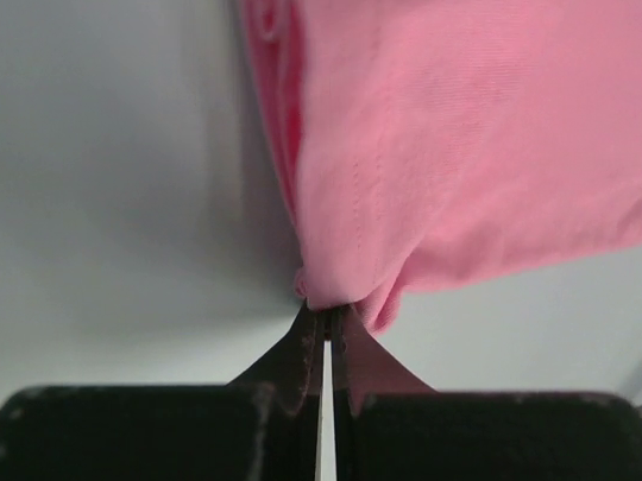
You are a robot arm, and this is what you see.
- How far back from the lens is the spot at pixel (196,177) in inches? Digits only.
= 4.4
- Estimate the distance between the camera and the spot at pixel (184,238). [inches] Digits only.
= 4.6
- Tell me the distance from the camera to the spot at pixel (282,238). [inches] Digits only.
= 5.2
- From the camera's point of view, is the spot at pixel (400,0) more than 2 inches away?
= yes
